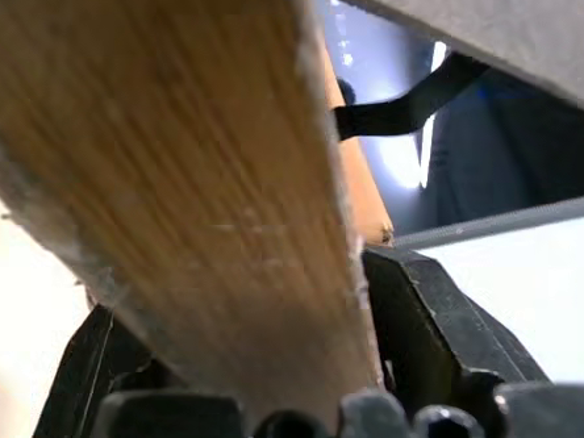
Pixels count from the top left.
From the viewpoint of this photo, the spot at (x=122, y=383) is 6.6 cm away.
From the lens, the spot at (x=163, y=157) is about 5.8 cm away.
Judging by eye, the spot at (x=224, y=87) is 5.7 cm from the camera.
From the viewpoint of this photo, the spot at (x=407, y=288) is 7.5 cm away.
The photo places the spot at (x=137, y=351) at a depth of 6.9 cm.
